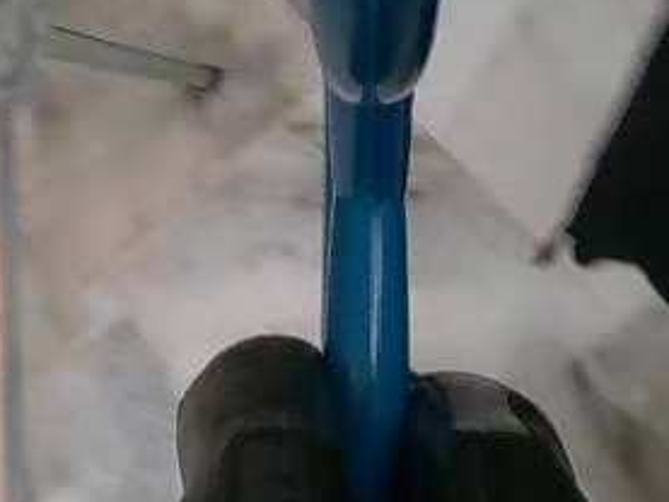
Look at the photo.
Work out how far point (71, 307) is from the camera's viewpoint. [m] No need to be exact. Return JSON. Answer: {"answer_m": 0.86}
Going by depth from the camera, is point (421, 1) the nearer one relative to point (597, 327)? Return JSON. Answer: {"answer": true}
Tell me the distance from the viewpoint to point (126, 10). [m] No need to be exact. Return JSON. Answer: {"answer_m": 1.02}
